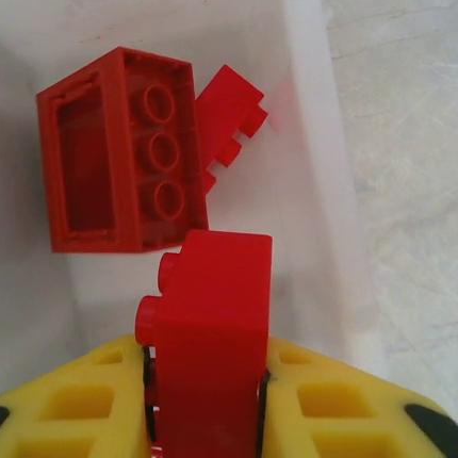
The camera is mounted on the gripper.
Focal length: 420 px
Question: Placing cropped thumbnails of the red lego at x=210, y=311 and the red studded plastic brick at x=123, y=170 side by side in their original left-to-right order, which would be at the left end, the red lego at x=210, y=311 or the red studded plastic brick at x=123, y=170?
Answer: the red studded plastic brick

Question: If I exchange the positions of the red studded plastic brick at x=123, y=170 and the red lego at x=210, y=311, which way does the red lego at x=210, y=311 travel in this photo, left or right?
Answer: left

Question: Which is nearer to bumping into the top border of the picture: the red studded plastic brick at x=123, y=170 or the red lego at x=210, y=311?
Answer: the red studded plastic brick

